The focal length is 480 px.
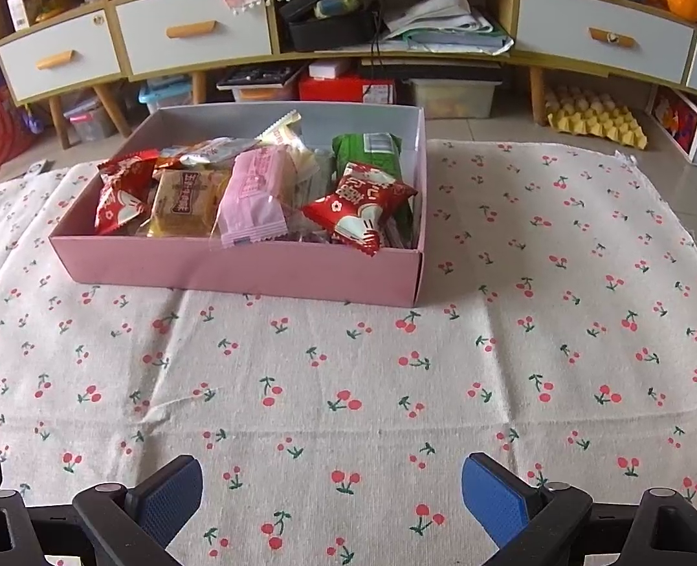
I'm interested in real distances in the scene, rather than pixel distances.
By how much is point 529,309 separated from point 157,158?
0.281 meters

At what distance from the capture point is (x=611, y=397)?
24.0cm

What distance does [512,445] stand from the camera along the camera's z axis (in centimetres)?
22.4

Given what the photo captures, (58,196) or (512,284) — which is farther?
(58,196)

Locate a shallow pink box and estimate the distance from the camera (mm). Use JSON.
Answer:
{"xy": [238, 272], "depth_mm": 289}

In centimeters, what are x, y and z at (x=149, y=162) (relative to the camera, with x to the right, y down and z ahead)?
(-14.6, -9.3, 33.1)

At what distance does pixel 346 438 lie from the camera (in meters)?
0.232

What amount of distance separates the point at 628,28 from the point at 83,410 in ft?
4.027

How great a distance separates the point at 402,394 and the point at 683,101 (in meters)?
1.346

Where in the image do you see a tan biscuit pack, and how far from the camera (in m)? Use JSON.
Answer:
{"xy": [186, 204], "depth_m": 0.286}

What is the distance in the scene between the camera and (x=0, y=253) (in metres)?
0.358

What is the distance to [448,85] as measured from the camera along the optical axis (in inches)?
42.62

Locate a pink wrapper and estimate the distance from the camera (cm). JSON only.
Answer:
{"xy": [251, 200], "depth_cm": 26.7}

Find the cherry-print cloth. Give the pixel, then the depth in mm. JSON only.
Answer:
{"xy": [332, 365], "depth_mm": 264}

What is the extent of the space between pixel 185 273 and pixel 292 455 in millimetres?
138

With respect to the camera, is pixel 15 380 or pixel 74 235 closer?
pixel 15 380

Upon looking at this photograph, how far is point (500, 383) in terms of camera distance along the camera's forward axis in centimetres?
25.0

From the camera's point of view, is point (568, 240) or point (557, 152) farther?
point (557, 152)

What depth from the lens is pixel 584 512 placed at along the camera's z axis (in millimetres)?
72

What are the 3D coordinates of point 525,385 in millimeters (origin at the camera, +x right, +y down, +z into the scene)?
(97, 54, 249)

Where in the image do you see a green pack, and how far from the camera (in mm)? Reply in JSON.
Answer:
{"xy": [367, 149], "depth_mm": 342}

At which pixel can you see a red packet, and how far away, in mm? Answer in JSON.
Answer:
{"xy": [118, 194], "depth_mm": 305}

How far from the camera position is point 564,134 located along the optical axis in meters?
1.107
